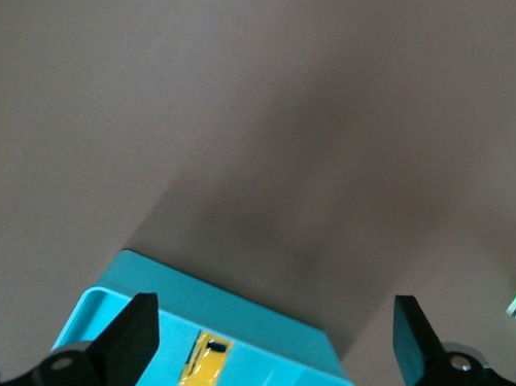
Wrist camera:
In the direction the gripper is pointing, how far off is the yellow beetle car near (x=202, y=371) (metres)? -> Around 0.316 m.
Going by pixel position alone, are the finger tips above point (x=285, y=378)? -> Yes.
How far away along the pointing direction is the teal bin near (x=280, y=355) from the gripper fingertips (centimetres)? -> Around 25.8 cm.
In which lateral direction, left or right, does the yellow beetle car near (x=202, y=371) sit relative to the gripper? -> Left.
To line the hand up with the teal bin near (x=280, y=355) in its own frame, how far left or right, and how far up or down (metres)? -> Left: 0.015 m, down: 0.186 m.
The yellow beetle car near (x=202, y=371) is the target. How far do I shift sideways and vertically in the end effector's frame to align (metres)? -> Left: 0.117 m, down: 0.244 m.
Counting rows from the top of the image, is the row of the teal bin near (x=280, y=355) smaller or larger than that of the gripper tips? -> Larger.
